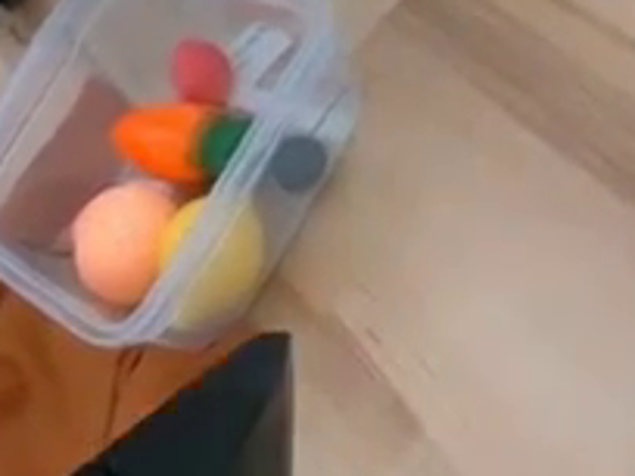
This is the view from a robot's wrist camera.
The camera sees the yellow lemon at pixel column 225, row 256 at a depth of 0.407 m.
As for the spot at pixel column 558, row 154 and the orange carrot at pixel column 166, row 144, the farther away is the orange carrot at pixel column 166, row 144.
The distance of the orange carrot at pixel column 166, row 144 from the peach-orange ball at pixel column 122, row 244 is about 0.052 m.
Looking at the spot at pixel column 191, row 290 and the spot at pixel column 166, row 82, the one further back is the spot at pixel column 166, row 82.
